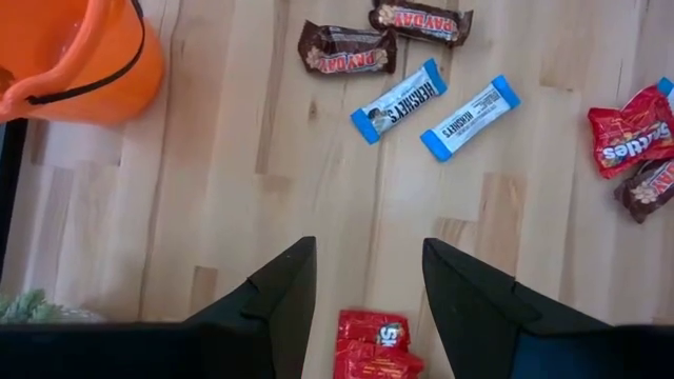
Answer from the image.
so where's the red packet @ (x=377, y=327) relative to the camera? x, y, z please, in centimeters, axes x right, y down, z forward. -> 3.5, 12.6, 31.7
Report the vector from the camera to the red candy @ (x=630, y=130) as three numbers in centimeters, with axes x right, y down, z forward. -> 26.7, -5.8, 31.0
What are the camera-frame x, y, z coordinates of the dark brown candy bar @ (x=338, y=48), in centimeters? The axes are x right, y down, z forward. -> -0.1, -13.4, 31.6
